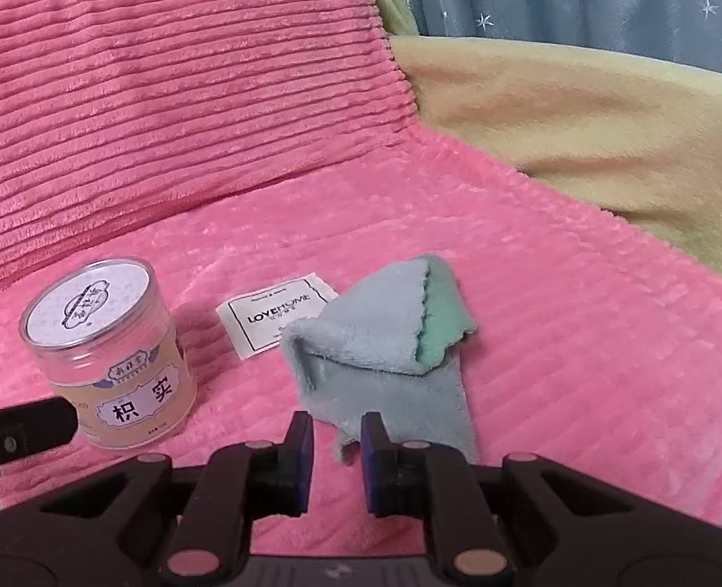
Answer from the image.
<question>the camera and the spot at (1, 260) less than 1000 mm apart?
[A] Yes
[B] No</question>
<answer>[A] Yes</answer>
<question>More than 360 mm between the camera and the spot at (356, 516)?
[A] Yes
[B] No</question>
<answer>[B] No</answer>
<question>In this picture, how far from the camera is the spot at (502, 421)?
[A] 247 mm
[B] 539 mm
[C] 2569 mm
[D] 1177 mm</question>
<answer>[A] 247 mm</answer>
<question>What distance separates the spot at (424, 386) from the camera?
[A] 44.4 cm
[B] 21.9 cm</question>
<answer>[B] 21.9 cm</answer>
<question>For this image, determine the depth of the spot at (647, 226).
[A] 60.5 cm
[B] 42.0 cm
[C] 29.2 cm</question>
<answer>[B] 42.0 cm</answer>
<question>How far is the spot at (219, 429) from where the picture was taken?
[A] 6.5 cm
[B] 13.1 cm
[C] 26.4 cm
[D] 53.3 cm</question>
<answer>[C] 26.4 cm</answer>
